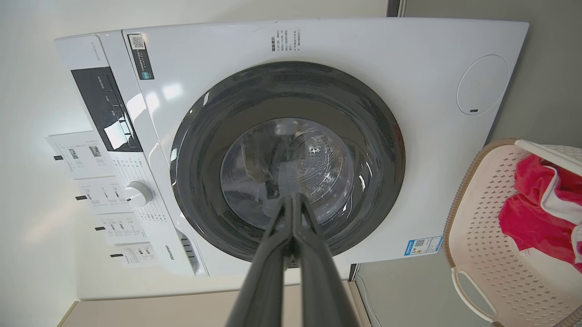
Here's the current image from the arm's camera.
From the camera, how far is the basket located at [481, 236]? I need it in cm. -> I'd estimate 42.8 centimeters.
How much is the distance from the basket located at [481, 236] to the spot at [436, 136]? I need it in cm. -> I'd say 21.8 centimeters.
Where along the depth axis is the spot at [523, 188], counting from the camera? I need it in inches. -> Somewhere near 12.6 inches.
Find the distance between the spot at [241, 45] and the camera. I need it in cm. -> Estimated at 33.8 centimeters.
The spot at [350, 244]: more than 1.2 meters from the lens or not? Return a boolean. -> false
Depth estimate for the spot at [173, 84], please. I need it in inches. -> 14.4 inches or so.
